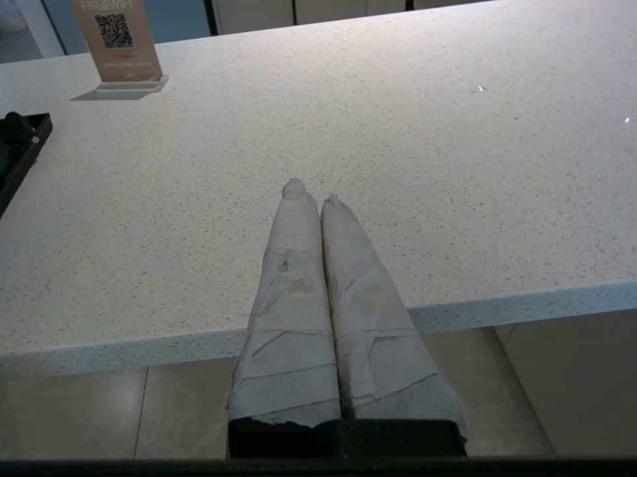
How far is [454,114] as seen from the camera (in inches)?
19.66

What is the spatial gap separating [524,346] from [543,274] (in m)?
0.840

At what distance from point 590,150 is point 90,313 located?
0.483 meters

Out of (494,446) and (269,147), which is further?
(494,446)

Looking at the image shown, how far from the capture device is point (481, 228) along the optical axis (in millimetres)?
374

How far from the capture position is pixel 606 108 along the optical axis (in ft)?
1.618

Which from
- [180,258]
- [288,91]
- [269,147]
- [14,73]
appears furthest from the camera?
[14,73]

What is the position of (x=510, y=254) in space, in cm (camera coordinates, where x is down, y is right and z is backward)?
(1.2, 15.1, -35.4)

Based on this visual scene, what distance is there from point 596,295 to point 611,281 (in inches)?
0.56

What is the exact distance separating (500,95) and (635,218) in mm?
216

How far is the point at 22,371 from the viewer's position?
310 mm

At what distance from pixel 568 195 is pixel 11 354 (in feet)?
1.557

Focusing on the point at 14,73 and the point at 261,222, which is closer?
the point at 261,222

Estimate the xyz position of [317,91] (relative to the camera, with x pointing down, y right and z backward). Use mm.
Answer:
(-189, -3, -553)

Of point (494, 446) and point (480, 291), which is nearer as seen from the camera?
point (480, 291)

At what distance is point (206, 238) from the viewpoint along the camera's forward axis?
0.375m

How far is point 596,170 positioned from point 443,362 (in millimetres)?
900

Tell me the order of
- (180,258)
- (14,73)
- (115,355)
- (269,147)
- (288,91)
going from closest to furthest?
(115,355)
(180,258)
(269,147)
(288,91)
(14,73)

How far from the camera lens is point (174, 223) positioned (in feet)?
1.277

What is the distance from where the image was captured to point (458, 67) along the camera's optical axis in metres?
0.578

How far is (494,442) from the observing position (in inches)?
41.96

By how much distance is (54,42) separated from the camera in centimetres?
169.8

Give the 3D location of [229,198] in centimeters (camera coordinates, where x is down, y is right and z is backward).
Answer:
(-3.9, -8.7, -41.1)
